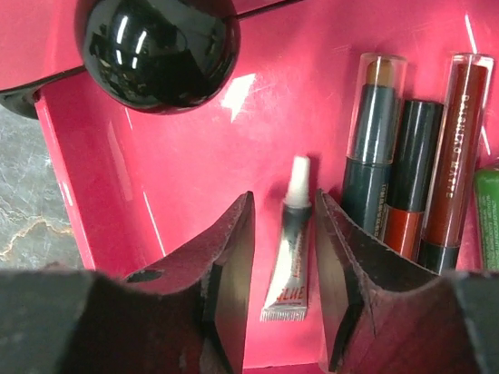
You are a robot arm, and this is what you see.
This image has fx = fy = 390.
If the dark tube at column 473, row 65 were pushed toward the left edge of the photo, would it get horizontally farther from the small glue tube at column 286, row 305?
No
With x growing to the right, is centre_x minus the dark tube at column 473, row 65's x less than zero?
Yes
